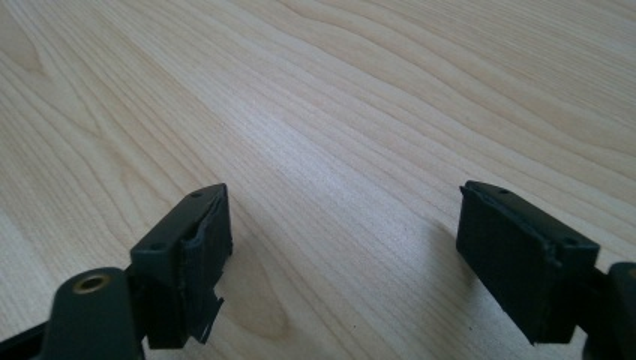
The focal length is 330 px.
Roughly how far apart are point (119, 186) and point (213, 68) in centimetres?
6.4

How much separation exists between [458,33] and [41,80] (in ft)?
0.62

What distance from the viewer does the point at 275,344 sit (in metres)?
0.09

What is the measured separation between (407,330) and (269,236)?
51mm

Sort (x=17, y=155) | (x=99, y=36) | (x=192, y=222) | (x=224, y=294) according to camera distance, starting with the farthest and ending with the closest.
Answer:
(x=99, y=36)
(x=17, y=155)
(x=224, y=294)
(x=192, y=222)

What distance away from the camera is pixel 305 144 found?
0.12 metres

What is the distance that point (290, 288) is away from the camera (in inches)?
3.91

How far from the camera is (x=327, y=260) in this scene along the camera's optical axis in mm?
103

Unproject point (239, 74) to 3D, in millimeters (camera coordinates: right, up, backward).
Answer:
(-34, 46, -143)

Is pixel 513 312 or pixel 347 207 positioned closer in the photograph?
pixel 513 312

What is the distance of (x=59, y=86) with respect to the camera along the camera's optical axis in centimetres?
13.9

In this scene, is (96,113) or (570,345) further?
(96,113)

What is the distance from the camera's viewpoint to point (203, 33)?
0.512ft

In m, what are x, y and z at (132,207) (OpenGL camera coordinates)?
(-0.063, -0.010, -0.111)

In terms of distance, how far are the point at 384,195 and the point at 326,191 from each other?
0.02 m

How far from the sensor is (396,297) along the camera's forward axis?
9.8 centimetres

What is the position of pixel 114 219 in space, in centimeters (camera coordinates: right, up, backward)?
(-6.8, -1.3, -10.8)

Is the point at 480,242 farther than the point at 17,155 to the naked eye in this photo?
No

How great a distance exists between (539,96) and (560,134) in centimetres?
2.0

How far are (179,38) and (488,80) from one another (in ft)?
0.47

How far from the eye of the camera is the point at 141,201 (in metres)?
0.11

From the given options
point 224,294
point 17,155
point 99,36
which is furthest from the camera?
point 99,36

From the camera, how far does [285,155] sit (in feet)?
0.40
